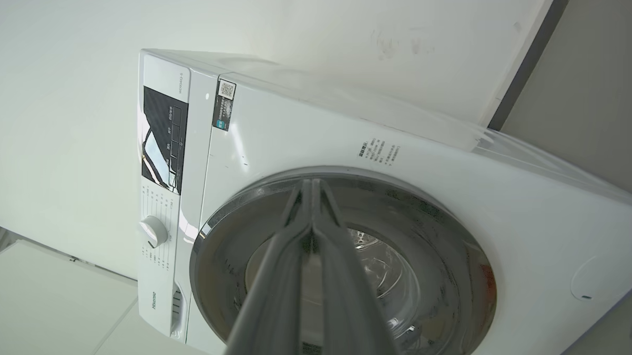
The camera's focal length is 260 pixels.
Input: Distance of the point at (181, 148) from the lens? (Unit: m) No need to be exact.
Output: 0.38 m
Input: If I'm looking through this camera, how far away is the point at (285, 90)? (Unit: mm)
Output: 345 mm
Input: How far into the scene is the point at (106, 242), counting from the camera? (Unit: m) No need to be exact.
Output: 1.21 m
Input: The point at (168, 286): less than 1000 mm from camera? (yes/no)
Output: yes
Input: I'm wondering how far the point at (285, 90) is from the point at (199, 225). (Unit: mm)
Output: 268 mm
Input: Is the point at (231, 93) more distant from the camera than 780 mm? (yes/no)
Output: no
